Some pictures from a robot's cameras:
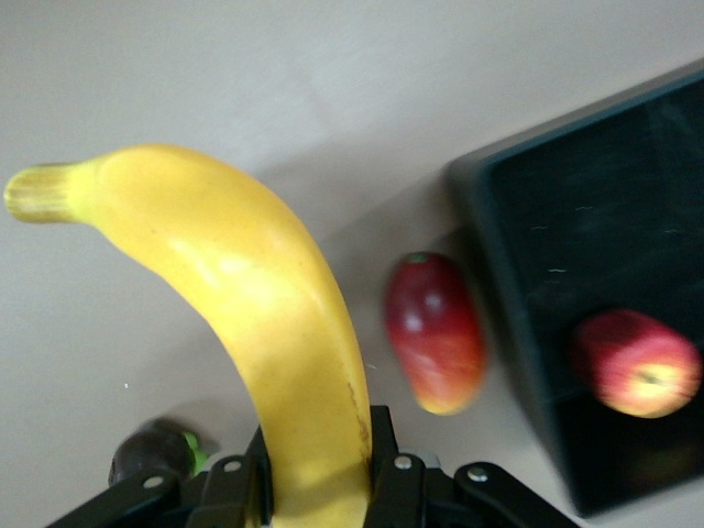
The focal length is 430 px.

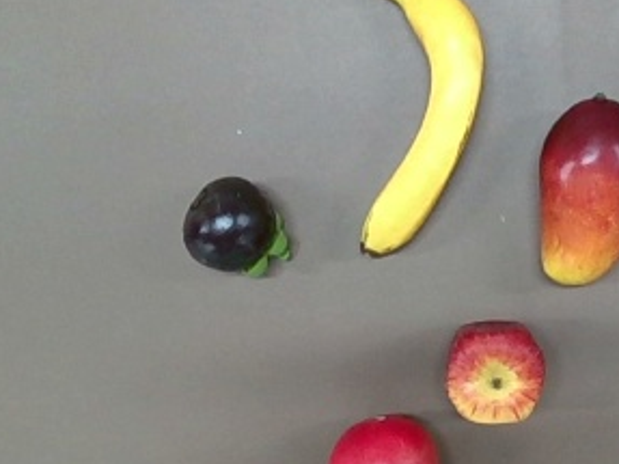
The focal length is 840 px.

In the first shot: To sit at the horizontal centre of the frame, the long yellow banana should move right.
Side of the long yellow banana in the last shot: right.
